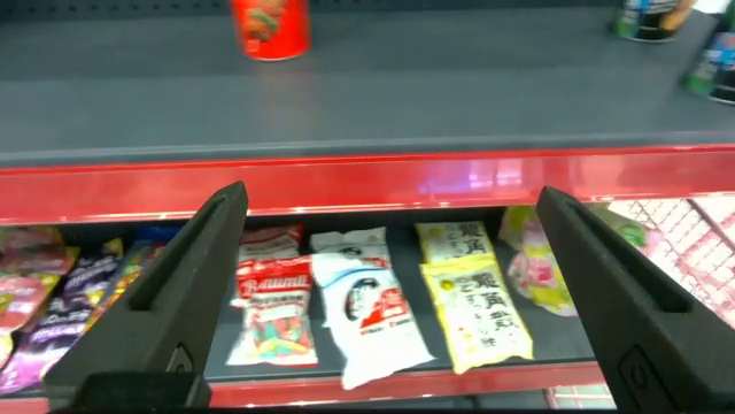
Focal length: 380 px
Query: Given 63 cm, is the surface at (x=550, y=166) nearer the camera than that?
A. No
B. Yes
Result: B. Yes
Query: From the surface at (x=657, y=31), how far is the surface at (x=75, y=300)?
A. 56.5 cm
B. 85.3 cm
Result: B. 85.3 cm
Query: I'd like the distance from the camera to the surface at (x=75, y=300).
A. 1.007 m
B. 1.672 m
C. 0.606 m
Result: C. 0.606 m
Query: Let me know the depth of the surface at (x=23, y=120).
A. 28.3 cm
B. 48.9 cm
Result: A. 28.3 cm
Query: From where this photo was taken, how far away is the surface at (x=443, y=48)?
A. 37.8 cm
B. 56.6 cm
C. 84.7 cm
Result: A. 37.8 cm
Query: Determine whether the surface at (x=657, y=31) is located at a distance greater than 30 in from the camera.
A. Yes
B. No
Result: B. No
